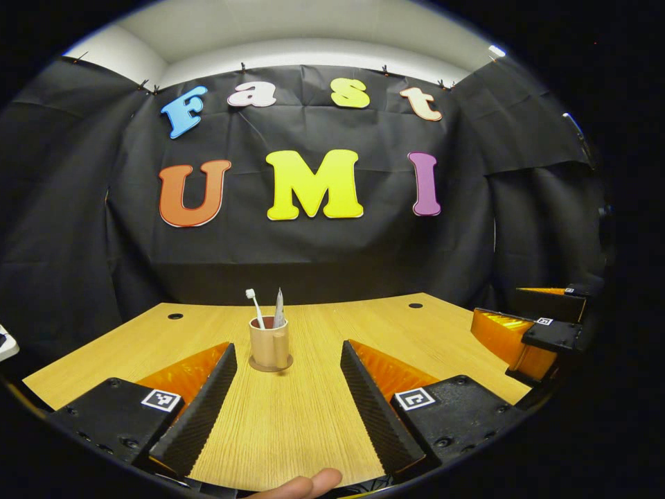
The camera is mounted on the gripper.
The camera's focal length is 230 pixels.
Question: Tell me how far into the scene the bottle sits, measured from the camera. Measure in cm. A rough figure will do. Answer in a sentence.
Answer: I don't see a bottle.

Question: Would you say pixel (415,283) lies more than 60 cm from where the camera is? True or false?
Answer: true

Question: Find a round coaster. Give the pixel, then the depth in cm.
Answer: (271,369), 35 cm

